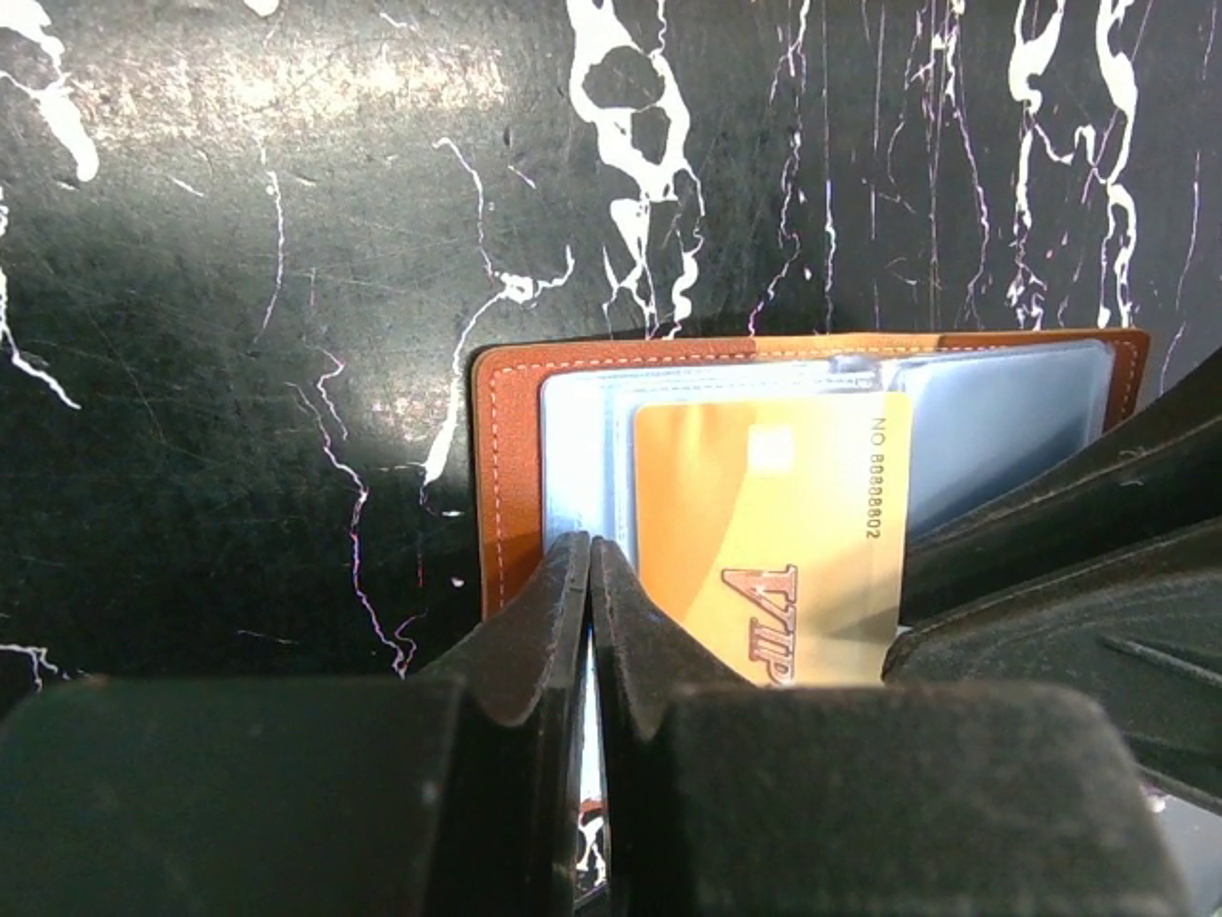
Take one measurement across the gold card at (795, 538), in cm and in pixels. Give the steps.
Real size ≈ 5.1 cm
Endpoints: (638, 538), (904, 538)
Size in the image = 904 - 638 = 266 px
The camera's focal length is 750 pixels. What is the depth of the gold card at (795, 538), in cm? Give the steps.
Distance from the camera = focal length × real size / size in the image = 750 × 5.1 / 266 = 14.4 cm
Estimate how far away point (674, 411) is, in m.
0.142
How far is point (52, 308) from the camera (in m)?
0.102
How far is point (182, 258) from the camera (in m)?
0.109
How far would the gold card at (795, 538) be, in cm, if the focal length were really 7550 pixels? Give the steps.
Distance from the camera = focal length × real size / size in the image = 7550 × 5.1 / 266 = 144.8 cm
